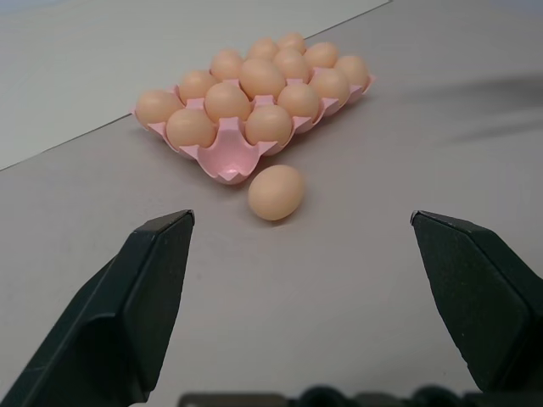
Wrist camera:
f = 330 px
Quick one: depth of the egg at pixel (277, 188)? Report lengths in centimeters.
about 23.5 centimeters
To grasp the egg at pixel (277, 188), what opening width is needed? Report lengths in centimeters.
about 4.5 centimeters
